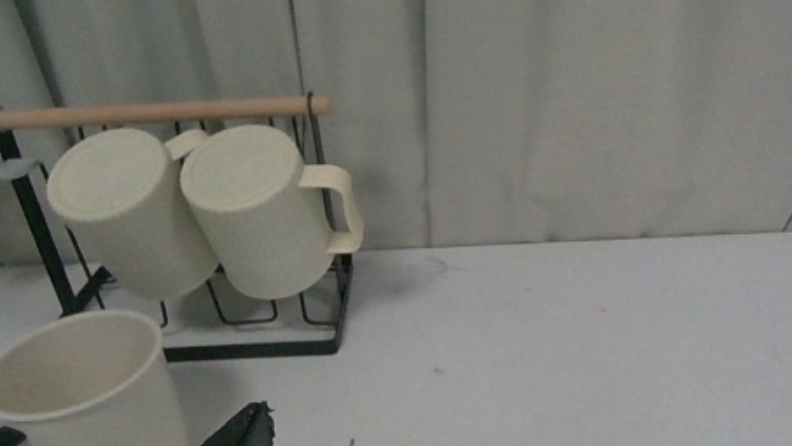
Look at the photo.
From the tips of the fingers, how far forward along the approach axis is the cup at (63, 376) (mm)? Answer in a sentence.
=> The fingertips would come level with the cup at (63, 376) after a forward move of 243 mm.
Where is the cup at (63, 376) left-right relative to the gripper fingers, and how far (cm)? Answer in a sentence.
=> The lateral move that lines the hand up with the cup at (63, 376) is 25.3 cm to the left.
